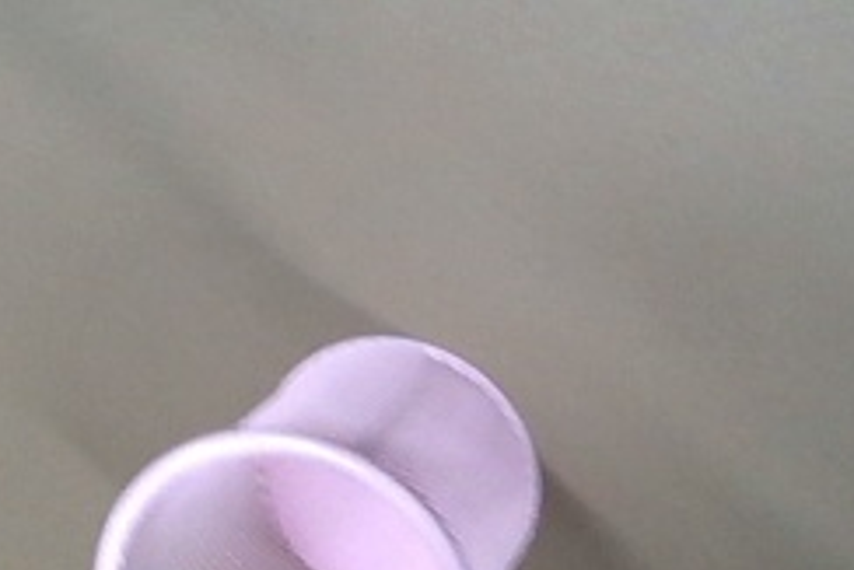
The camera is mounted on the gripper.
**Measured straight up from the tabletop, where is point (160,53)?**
Its height is 0.0cm.

